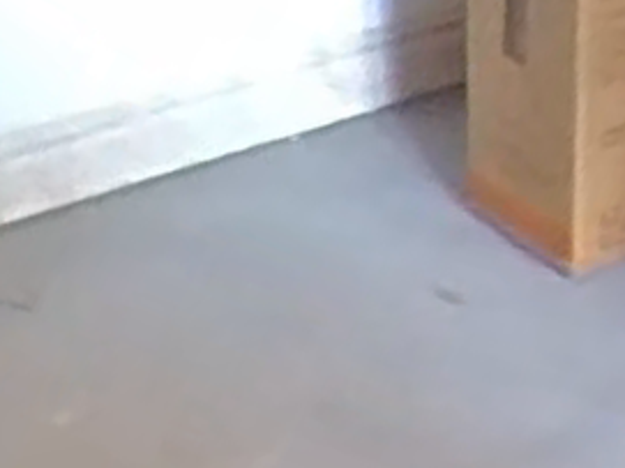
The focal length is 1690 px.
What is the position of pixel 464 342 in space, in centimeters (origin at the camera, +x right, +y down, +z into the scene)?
(15.1, 10.8, 168.7)

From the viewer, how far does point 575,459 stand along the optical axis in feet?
5.17

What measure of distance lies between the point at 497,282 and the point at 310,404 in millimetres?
292

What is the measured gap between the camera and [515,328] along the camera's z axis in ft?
5.62

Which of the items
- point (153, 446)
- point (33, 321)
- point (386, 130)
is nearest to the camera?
point (153, 446)

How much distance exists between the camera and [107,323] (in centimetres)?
169.0

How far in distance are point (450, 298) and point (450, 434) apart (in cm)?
18.1

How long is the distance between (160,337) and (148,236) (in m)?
0.17

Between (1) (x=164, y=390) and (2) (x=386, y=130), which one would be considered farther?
(2) (x=386, y=130)

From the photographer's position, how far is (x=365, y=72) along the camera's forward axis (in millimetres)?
2162

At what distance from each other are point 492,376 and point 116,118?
60.4 cm

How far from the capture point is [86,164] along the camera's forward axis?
1.98m

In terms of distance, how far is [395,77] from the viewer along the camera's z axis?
7.213ft

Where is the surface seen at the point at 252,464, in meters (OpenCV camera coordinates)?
(-0.054, 0.208, 1.525)

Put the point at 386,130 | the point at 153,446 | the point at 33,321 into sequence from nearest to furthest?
the point at 153,446, the point at 33,321, the point at 386,130

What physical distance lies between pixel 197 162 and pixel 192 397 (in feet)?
1.91

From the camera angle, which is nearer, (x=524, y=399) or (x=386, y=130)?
(x=524, y=399)

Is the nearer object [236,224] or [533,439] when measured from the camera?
[533,439]

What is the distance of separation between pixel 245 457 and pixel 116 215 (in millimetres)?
457

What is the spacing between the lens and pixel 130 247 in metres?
1.78

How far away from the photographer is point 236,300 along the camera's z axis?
1.67 meters

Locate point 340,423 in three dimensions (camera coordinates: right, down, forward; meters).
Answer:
(0.026, 0.176, 1.573)

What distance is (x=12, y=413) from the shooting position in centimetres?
160.0
